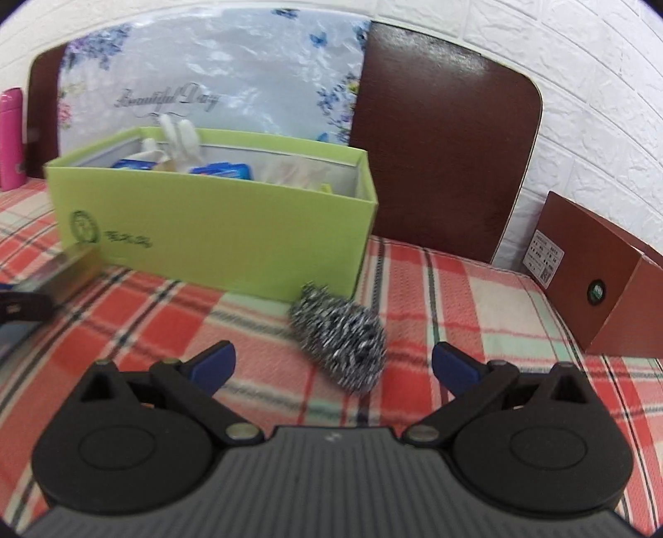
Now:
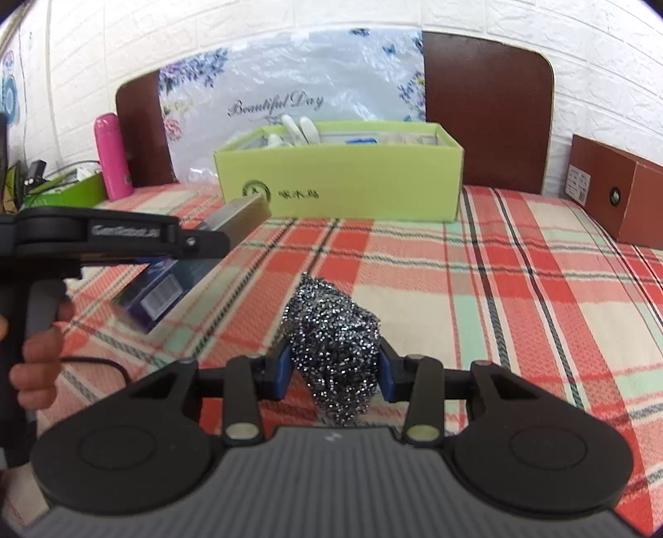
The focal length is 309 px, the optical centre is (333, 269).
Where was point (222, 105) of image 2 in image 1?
[112, 93]
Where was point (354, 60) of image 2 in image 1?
[269, 49]
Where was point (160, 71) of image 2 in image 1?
[68, 45]
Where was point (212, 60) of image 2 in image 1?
[114, 36]
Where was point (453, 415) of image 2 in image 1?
out of view
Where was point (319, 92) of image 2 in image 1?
[215, 88]
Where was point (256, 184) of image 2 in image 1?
[84, 216]
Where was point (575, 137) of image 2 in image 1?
[551, 194]
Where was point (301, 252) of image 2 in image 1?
[101, 337]
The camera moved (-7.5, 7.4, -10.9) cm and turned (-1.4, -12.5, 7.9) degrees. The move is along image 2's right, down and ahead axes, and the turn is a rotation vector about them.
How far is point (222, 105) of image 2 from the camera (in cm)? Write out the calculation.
Match in image 1: (112, 93)
Lens distortion: too large to triangulate
Estimated depth ≈ 45.7 cm
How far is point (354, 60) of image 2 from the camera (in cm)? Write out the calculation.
Match in image 1: (269, 49)
Lens distortion: too large to triangulate
Estimated depth ≈ 38.0 cm
